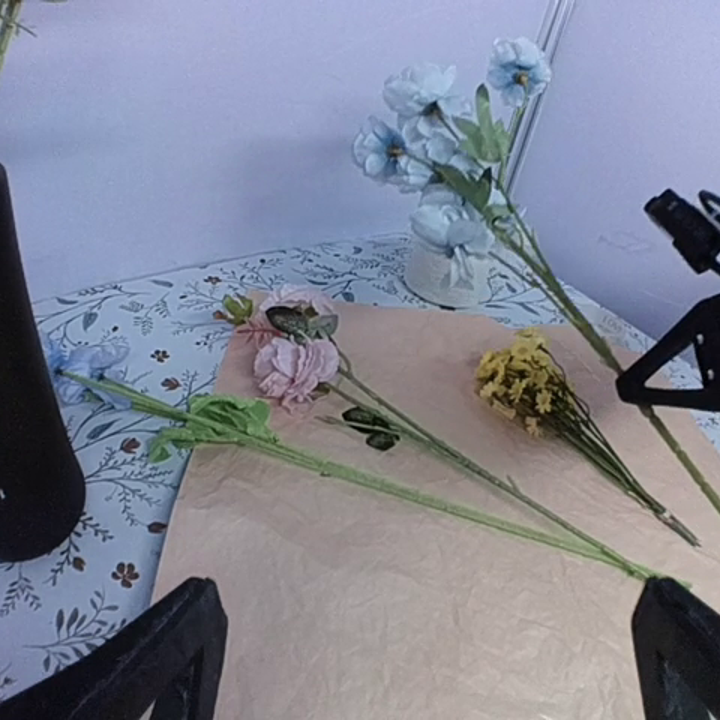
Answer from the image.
<question>If the robot pushed the black vase sideways toward the pale blue bloom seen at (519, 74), would it push to the right or left, as seen by the camera?</question>
<answer>right</answer>
<question>If I tell you to grab whichever is farther left in the image, which do you take, the pale blue bloom or the black vase?</question>
<answer>the black vase</answer>
<question>Using the usual image convention with the origin at the top-left corner, which has a greater row index: the black vase or the pale blue bloom?</question>
<answer>the black vase</answer>
<question>Suppose the lens is sharp at the distance of the black vase. Is the pale blue bloom blurry from being in front of the focus or behind the focus?</question>
<answer>behind the focus</answer>
<question>Reading the picture as a north-up map, is the pale blue bloom further south than the black vase?</question>
<answer>no</answer>
